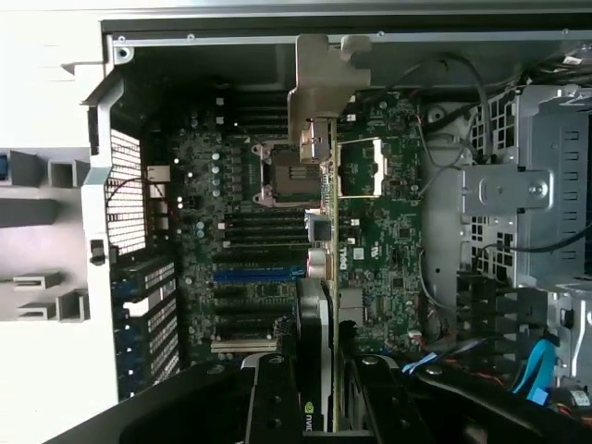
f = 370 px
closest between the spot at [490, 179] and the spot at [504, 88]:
The spot at [490, 179]
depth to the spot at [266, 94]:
40.9 centimetres
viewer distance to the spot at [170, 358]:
38.9 centimetres
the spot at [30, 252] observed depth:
42.8 centimetres
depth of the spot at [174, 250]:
41.9 centimetres
